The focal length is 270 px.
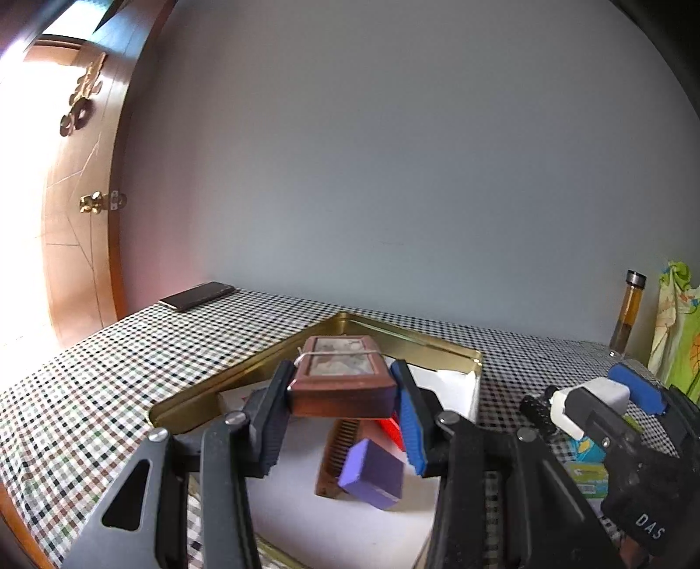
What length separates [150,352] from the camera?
275 mm

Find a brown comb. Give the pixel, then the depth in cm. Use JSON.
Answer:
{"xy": [335, 455], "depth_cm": 16.8}

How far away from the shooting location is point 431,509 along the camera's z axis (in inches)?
5.32

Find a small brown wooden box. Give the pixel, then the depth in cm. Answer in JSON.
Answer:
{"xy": [344, 381], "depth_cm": 9.8}

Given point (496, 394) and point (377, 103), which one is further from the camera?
point (377, 103)

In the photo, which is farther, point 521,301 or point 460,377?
point 521,301

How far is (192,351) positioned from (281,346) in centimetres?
13.7

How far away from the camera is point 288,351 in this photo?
0.900 ft

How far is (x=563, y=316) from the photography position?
17.98 inches

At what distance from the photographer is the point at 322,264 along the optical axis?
0.54 m

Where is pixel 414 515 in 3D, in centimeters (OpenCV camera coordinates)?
(4.9, 14.6, 13.2)

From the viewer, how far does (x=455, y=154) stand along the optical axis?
0.42 metres

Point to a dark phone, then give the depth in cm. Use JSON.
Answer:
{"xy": [197, 296], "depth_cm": 46.2}

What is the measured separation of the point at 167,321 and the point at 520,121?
2.494 feet

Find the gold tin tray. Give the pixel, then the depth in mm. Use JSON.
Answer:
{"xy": [245, 372], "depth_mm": 221}

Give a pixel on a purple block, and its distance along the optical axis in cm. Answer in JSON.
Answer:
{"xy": [372, 475], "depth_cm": 13.6}

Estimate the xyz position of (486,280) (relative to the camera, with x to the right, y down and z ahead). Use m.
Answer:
(0.286, -0.037, 0.478)

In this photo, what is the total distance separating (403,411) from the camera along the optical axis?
92 millimetres

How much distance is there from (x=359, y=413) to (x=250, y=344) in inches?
11.04

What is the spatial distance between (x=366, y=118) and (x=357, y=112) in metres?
0.02

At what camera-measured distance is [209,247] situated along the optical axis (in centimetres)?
57.7

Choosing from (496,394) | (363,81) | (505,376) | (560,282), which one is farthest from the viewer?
(560,282)
